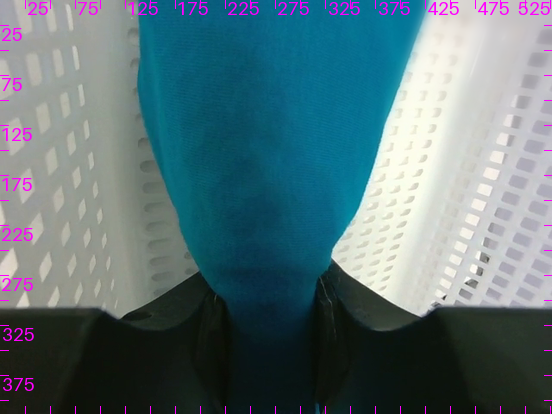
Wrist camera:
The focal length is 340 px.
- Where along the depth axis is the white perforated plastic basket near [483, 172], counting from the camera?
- 23.4 centimeters, roughly.
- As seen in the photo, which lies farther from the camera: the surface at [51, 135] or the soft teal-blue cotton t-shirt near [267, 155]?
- The more distant is the surface at [51, 135].
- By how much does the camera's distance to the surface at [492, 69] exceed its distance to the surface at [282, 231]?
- Depth difference is 11.0 centimeters.
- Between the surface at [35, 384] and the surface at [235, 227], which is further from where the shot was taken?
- The surface at [235, 227].
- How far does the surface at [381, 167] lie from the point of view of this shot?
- It's roughly 20.0 centimeters from the lens.
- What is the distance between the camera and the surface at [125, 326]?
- Estimated at 3.9 centimeters.
